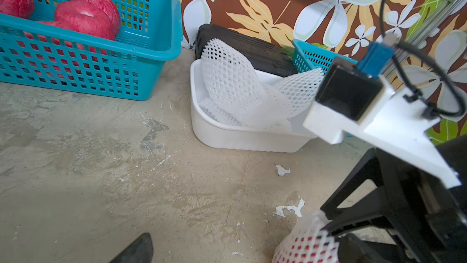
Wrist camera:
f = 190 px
You're looking through the wrist camera. How would you move to aim straight at the teal basket at (x=28, y=52) (inches)? Roughly is fine. Return JSON. Count left and down as positive.
=> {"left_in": 10, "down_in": -3}
Please say whether the white tray at (x=219, y=135) lies to the right of the robot's hand. Return JSON.
=> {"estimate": false}
How far does the TCP still need to travel forward to reach the level of the white tray at (x=219, y=135) (inches)? Roughly is fine. Return JSON.
=> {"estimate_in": 7}
Find the distance between the teal basket at (x=28, y=52) and the camera. Answer in inches. Roughly is fine. Return JSON.
=> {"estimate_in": 9}
